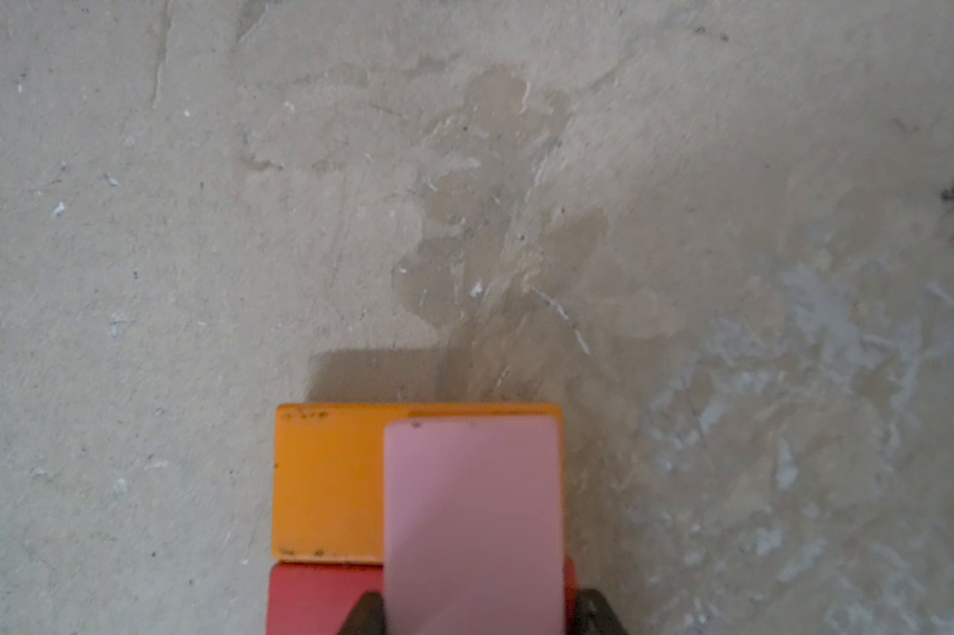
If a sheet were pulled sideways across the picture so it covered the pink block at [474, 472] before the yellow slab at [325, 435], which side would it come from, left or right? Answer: Right.
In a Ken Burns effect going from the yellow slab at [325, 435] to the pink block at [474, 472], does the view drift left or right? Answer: Right.
